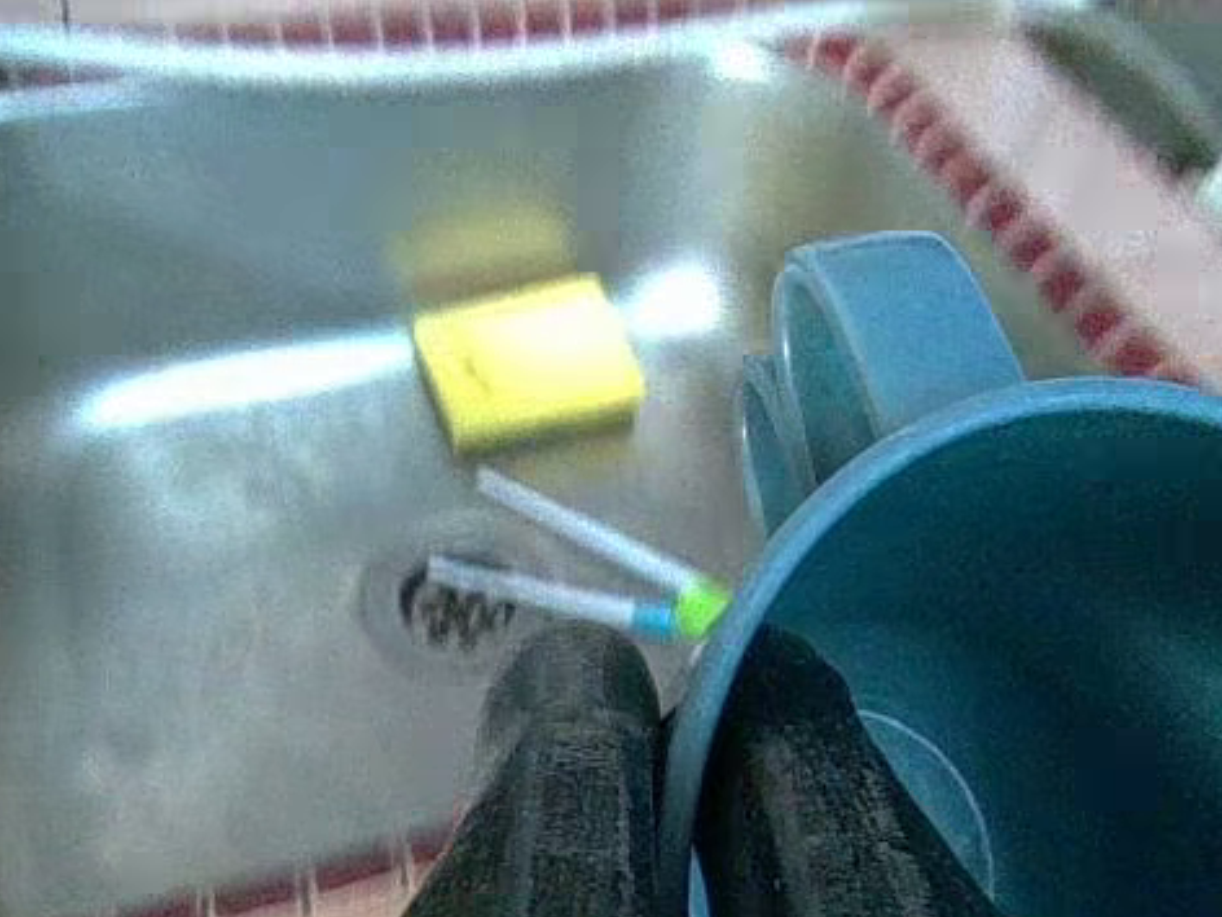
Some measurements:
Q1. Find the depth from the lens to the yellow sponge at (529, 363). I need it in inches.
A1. 19.2

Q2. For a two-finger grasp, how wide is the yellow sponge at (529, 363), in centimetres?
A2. 9.7

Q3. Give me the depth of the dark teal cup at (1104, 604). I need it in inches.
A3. 4.0

